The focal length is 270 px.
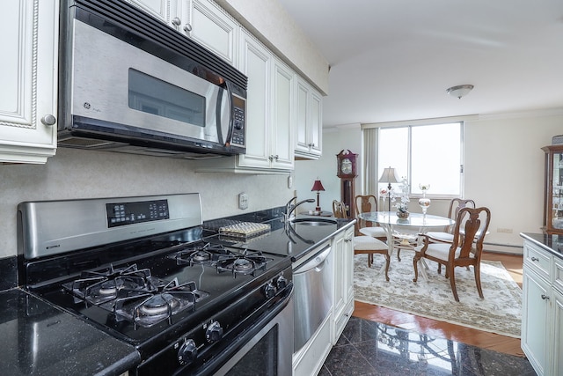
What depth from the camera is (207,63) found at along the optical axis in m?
1.15

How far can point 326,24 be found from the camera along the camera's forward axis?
202 centimetres

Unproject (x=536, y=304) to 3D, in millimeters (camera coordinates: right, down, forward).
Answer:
(1541, 703, 1633)

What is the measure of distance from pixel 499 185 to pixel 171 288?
5.52 m

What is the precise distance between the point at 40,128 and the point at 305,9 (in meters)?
1.76

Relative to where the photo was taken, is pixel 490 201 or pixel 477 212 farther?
pixel 490 201

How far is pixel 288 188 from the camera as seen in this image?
270 cm

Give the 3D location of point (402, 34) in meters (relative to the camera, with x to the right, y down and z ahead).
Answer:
(0.96, -1.21, 2.14)

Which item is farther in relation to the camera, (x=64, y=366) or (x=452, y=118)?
(x=452, y=118)

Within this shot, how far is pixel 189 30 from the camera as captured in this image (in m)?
1.10

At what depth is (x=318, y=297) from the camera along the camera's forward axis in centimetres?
156

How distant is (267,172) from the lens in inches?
69.9

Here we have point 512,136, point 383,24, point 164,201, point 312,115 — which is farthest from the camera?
point 512,136

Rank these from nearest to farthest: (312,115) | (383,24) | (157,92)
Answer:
(157,92) → (383,24) → (312,115)

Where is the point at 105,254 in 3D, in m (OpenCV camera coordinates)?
(-0.70, 0.26, 1.07)

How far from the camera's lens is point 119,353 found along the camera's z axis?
54cm

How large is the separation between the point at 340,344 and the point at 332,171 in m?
4.22

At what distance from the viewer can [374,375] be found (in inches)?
67.4

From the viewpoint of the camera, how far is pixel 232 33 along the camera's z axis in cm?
140

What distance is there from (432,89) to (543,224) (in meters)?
3.00

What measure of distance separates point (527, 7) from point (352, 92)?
73.1 inches

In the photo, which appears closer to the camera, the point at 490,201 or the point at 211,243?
the point at 211,243

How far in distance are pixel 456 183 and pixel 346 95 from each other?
2.92 metres
